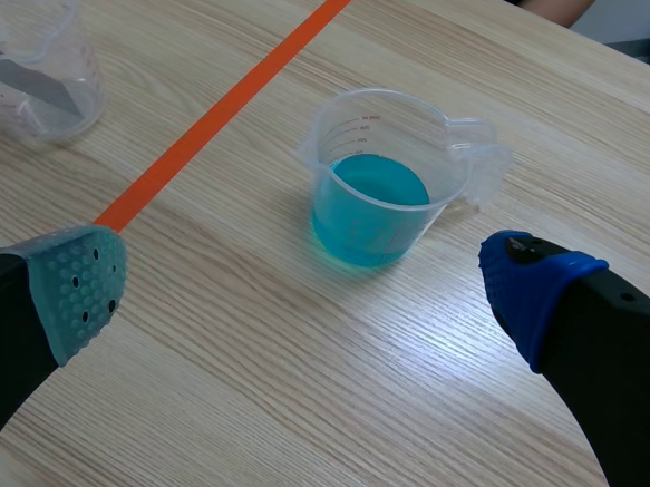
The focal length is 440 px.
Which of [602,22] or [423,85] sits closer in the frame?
[423,85]

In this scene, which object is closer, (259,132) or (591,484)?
(591,484)

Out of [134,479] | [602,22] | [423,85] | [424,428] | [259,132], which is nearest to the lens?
[134,479]

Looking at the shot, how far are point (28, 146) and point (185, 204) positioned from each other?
12.9cm

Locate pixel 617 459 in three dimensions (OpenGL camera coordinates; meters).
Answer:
(0.050, -0.037, -0.072)

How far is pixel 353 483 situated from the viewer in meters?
0.250

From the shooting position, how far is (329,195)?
250mm

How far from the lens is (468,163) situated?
263 mm

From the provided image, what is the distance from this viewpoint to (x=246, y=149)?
1.138 ft

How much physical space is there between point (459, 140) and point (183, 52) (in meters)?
0.263

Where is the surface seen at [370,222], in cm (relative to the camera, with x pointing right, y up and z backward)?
(2.6, 1.2, -24.6)

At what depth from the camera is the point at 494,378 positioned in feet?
0.924

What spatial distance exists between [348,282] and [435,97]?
201 mm

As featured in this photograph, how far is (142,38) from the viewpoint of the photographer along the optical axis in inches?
15.45

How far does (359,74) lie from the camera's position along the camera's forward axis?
15.58 inches

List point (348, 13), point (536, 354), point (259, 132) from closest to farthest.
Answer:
point (536, 354)
point (259, 132)
point (348, 13)

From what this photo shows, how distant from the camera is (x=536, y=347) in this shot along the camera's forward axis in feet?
0.306

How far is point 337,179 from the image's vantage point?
0.233 m

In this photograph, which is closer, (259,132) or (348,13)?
(259,132)

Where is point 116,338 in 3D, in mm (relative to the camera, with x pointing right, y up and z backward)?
(-129, -59, -274)

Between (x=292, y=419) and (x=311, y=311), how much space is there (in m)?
0.068

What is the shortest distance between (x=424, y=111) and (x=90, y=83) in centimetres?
23.7

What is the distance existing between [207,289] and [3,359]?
0.700 feet
